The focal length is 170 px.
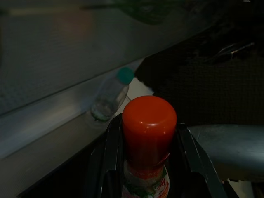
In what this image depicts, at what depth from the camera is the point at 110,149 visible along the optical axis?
7.1cm

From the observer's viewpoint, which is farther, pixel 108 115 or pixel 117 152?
pixel 108 115

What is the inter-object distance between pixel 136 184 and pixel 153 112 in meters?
0.051

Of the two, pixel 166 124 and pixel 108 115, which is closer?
pixel 166 124

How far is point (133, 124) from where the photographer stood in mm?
74

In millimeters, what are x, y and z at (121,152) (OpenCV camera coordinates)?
(-5, 24, 73)

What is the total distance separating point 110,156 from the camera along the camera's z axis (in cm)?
6.9

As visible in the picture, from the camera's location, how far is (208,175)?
0.064 metres

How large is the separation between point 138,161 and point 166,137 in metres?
0.023

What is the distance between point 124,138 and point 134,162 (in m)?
0.018

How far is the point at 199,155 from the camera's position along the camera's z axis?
70mm

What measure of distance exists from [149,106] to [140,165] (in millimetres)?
33

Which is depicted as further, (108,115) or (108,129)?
(108,115)

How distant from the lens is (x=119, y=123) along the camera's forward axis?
0.083m

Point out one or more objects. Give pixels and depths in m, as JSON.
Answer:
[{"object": "sauce bottle", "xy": [148, 140], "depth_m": 0.074}]

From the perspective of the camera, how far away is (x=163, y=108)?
0.080 meters

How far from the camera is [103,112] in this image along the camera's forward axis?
0.409 m

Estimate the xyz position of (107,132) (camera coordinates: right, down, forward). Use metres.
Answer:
(-0.012, 0.016, 0.079)
